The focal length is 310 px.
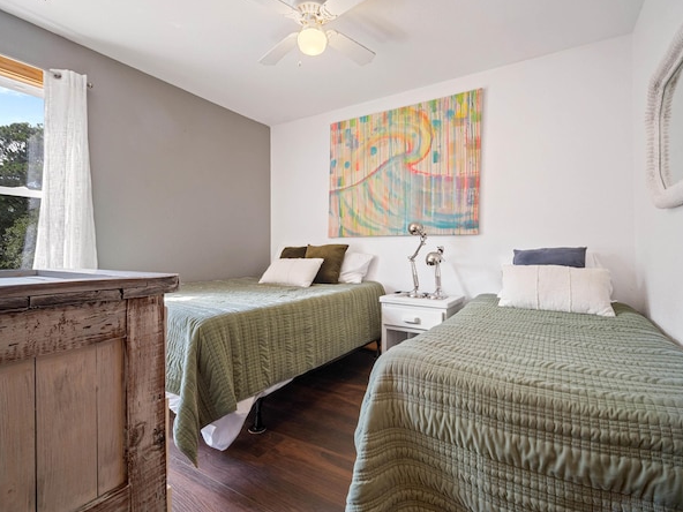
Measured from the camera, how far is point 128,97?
2471 millimetres

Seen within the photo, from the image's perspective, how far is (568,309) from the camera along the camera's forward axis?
1.70 m

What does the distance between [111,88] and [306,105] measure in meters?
1.60

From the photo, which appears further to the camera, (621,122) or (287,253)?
(287,253)

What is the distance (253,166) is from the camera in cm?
353

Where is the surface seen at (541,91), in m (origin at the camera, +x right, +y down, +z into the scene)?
(1.47, -1.21, 2.35)

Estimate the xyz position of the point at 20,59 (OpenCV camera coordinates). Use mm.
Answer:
(-1983, -1211, 1958)

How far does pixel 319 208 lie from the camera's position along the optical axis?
338 cm

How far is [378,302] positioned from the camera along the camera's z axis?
2754mm

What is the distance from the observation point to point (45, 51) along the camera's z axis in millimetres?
2068

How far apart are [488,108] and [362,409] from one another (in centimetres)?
249

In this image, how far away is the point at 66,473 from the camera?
0.53 m

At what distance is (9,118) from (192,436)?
2.24 meters

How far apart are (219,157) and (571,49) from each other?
3.02 metres

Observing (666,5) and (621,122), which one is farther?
(621,122)

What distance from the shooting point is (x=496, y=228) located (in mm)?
2483

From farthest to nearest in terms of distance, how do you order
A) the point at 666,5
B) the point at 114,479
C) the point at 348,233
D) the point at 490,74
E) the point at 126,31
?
the point at 348,233 → the point at 490,74 → the point at 126,31 → the point at 666,5 → the point at 114,479

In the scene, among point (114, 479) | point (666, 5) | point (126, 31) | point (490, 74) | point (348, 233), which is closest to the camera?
point (114, 479)

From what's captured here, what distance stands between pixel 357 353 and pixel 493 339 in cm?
189

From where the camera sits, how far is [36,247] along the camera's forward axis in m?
1.96

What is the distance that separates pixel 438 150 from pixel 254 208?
2037mm

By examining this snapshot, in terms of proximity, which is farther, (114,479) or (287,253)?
(287,253)

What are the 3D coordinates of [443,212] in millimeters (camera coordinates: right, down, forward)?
(858, -361, 2657)
